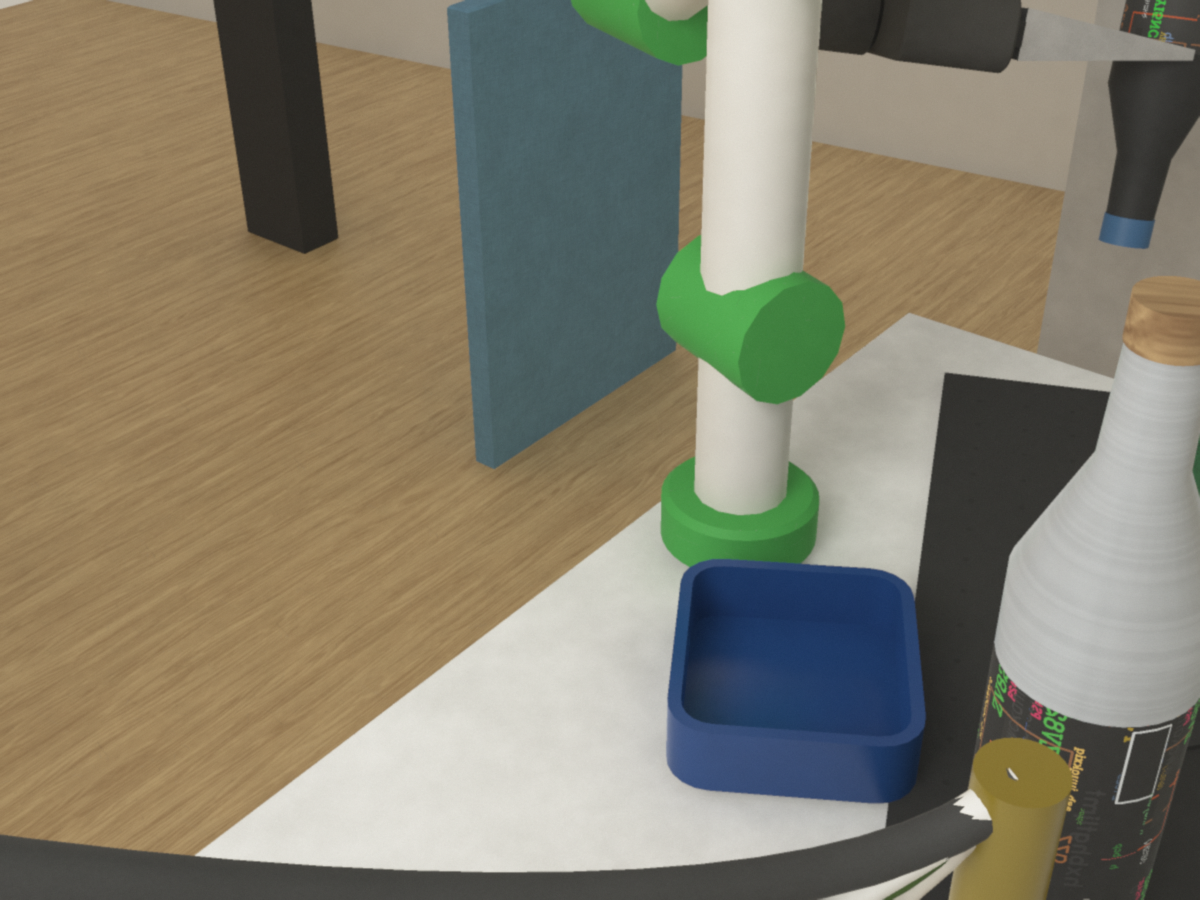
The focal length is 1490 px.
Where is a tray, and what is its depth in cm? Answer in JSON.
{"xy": [795, 679], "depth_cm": 76.6}
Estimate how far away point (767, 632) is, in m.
0.797
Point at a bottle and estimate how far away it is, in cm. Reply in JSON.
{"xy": [1114, 610], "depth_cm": 50.6}
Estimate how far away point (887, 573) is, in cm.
78.4
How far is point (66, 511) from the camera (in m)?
2.504
